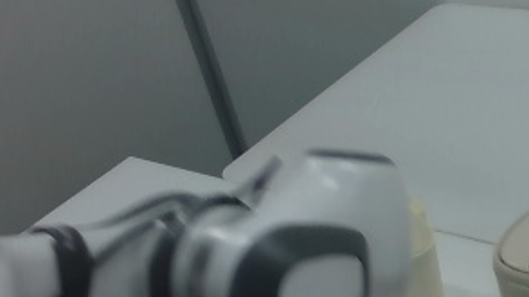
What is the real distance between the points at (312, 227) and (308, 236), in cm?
1.2
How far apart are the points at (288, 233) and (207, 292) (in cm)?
6.4
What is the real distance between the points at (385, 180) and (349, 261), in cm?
7.1
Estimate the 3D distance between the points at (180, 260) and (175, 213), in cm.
4.6
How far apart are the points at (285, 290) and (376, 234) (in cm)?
9.6
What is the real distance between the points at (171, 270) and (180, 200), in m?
0.065
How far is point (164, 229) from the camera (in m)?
0.739
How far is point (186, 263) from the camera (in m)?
0.711
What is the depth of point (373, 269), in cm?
76.2
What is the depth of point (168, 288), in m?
0.724
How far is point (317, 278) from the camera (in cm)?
70.7
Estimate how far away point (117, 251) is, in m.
0.745
